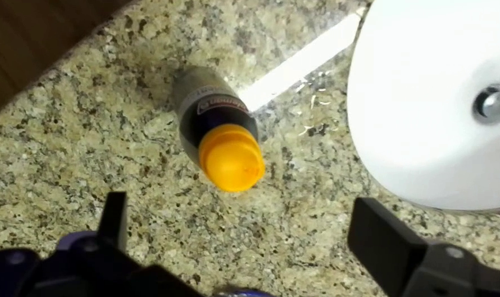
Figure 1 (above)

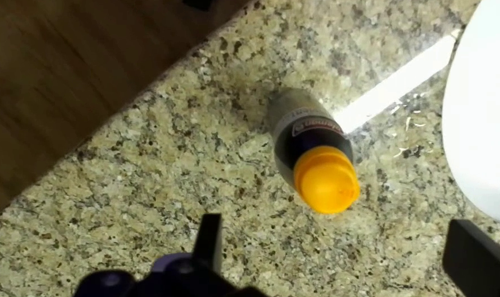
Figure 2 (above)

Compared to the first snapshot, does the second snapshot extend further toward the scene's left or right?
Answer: left
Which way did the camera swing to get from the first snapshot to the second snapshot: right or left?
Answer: left
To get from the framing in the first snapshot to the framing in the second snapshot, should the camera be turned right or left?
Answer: left
